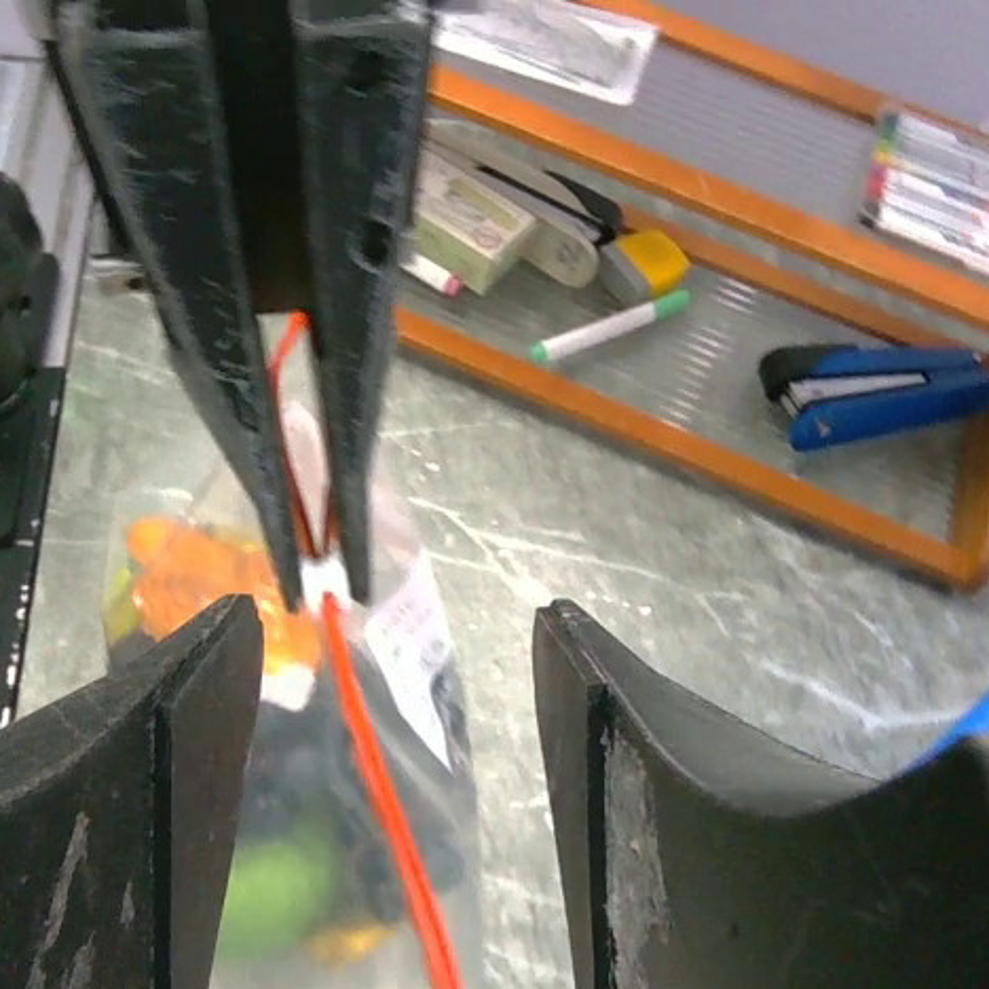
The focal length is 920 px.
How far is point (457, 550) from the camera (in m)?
0.510
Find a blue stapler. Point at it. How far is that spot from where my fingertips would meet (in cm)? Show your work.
Where the fingertips would meet: pixel (395, 618), depth ~ 14.9 cm
Blue stapler: pixel (859, 392), depth ~ 55.1 cm
Ahead = object depth - fingertip depth = 55.1 - 14.9 = 40.2 cm
Right of the fingertips ~ 26.4 cm
Down from the fingertips ~ -8.5 cm
Distance = sqrt(ahead**2 + right**2 + down**2) = sqrt(40.2**2 + 26.4**2 + (-8.5)**2) = 48.8 cm
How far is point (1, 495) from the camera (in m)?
0.479
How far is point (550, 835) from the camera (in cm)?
43.9
